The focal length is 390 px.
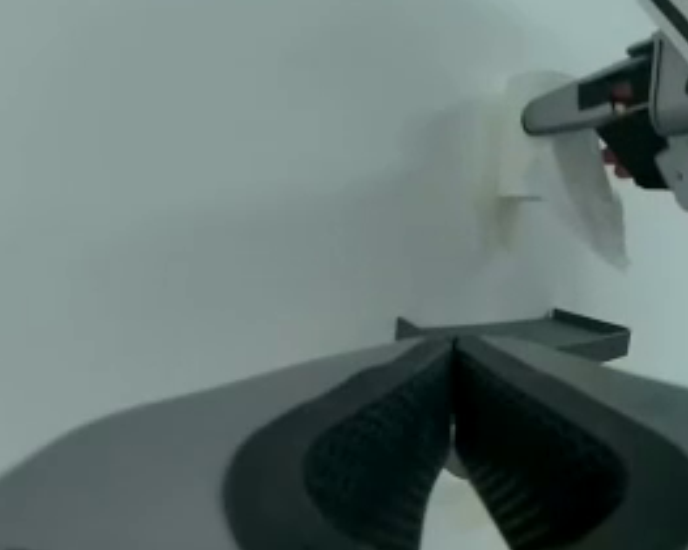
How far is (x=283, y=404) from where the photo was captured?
0.087 meters

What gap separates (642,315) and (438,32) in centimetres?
41.3

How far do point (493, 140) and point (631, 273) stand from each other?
25.7 cm

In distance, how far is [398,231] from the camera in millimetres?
292

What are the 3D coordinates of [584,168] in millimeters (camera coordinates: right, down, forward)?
(171, -69, 240)

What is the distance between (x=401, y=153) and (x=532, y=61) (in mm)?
175

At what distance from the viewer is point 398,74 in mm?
271

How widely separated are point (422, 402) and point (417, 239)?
0.677 ft

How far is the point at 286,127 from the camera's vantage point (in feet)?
0.837

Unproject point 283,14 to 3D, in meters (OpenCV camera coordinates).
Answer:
(-0.051, -0.175, 0.239)

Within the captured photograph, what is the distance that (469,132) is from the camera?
0.298m

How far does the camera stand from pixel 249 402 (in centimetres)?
8.8

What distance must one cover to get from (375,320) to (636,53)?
0.836 ft

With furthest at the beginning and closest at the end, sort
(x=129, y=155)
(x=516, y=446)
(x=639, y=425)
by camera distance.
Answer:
(x=129, y=155) > (x=516, y=446) > (x=639, y=425)

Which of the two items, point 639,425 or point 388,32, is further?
point 388,32

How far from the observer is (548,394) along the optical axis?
8.0cm

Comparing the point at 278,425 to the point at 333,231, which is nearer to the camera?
the point at 278,425

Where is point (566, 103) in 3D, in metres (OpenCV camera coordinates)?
(0.145, -0.108, 0.214)

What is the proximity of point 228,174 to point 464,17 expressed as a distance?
0.773 feet

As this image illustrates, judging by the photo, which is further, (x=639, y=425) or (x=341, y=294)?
(x=341, y=294)

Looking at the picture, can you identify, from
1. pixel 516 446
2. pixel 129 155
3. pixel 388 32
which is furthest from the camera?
pixel 388 32

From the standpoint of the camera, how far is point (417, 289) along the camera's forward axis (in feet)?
1.000

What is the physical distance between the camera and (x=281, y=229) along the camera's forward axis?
10.49 inches
